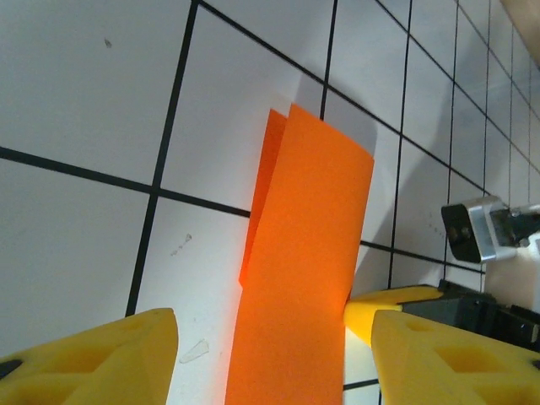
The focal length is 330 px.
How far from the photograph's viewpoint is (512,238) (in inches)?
7.97

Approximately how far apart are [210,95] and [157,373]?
0.131 metres

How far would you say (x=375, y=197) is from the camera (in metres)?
0.259

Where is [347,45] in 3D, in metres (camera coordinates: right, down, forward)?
(0.058, -0.117, 0.244)

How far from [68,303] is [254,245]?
0.089m

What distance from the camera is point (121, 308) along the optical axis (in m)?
0.138

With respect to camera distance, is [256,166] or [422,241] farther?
[422,241]

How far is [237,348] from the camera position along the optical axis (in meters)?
0.171

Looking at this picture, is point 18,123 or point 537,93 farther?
point 537,93

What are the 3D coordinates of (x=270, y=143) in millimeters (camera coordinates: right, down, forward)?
(1, -35, 192)

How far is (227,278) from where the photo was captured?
6.75 inches

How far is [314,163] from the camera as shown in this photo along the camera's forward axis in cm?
20.6

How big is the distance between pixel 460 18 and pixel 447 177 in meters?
0.198

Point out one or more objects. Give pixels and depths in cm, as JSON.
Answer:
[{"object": "paper", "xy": [304, 270], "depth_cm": 20.1}]

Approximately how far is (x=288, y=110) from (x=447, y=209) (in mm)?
137

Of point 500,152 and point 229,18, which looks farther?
point 500,152

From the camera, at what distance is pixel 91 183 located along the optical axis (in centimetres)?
13.3

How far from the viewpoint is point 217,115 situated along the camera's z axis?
0.563ft
